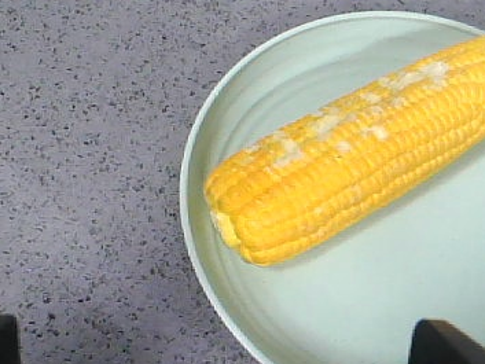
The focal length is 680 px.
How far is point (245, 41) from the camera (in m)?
0.347
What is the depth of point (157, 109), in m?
0.326
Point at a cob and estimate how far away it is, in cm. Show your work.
Location: (333, 166)
Edges: (366, 85), (421, 182)
Apparent size = √((421 − 366)² + (182 − 85)²) = 112 px
Real size ≈ 4.7 cm
Depth = focal length × real size ÷ apparent size = 680 × 4.7 ÷ 112 = 28.5 cm
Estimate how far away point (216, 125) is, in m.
0.297
